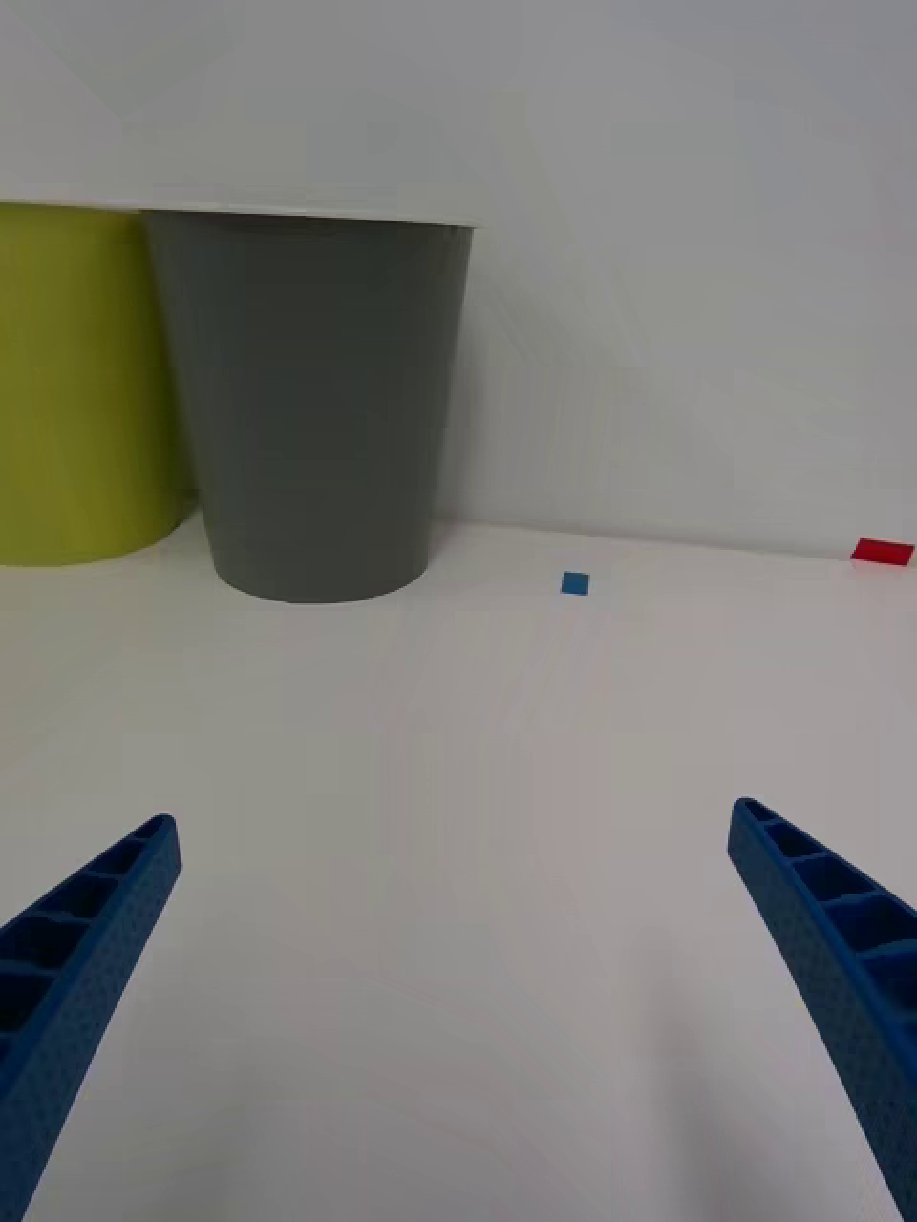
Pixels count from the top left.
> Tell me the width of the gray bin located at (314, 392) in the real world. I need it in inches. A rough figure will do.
6 in
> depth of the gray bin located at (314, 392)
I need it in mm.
426 mm
